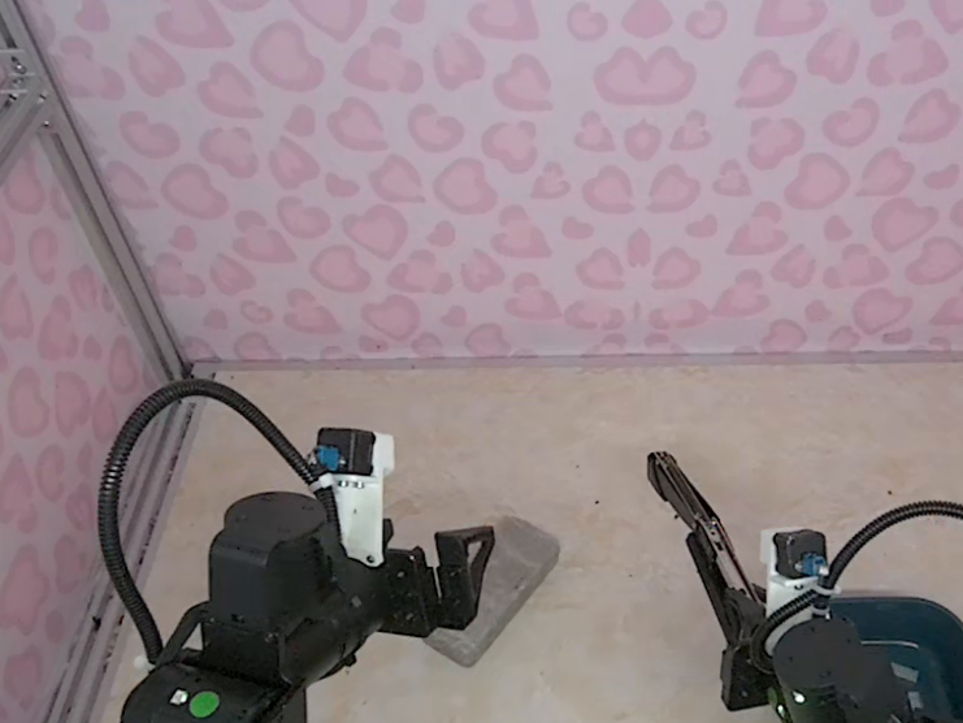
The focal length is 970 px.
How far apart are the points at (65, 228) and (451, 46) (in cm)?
45.9
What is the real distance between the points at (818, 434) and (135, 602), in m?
0.822
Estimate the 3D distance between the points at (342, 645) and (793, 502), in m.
0.615
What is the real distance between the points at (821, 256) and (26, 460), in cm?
89.5
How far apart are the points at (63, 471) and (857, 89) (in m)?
0.924
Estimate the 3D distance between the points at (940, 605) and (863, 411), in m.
0.324
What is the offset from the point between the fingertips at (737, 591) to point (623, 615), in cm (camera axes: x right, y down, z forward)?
-9.0, 5.2, 18.2
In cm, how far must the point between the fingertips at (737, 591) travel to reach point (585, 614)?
23.4
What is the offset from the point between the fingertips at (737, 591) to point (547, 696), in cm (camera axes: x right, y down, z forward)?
-16.6, 12.1, 12.5
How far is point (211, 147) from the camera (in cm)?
103.7
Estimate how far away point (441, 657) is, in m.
0.970
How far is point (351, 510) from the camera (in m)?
0.658
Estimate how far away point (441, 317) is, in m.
1.221
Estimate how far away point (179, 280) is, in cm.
116.7
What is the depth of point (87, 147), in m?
1.023
